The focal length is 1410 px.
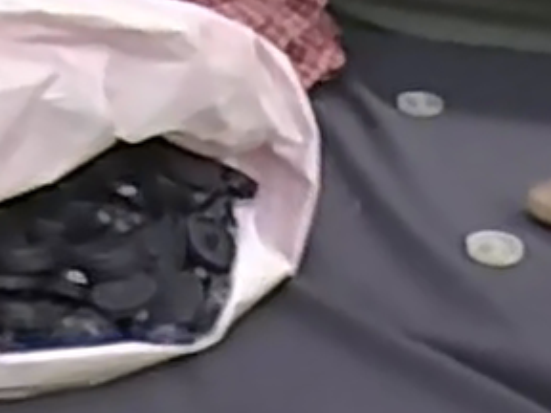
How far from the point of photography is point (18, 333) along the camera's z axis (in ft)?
2.330

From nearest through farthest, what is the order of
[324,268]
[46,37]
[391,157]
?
1. [46,37]
2. [324,268]
3. [391,157]

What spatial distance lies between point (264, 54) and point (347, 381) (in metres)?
0.187

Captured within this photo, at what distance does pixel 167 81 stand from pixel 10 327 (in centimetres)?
14.4

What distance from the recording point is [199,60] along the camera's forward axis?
720mm

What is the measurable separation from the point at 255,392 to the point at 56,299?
0.370 feet

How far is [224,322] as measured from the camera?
75.7 cm

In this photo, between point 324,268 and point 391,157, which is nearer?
point 324,268

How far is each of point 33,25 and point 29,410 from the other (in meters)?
0.189

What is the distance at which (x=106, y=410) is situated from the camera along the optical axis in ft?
2.346

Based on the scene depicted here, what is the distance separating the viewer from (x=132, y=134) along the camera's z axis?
0.736 metres

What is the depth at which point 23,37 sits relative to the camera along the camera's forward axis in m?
0.702

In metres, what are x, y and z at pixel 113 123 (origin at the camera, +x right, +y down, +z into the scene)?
(-0.082, -0.043, 0.731)

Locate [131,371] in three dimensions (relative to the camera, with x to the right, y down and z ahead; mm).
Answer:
(-72, 83, 727)

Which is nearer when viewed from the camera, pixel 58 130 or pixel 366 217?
pixel 58 130

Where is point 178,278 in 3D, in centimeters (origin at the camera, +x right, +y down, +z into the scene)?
(-5.1, 3.8, 75.7)

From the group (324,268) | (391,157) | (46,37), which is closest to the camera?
(46,37)

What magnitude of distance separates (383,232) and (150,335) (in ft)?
0.632

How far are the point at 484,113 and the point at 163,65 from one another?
1.322 feet

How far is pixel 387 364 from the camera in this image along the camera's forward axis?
737 mm

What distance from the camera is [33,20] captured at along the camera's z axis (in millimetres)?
690

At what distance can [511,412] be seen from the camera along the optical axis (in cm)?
70.7
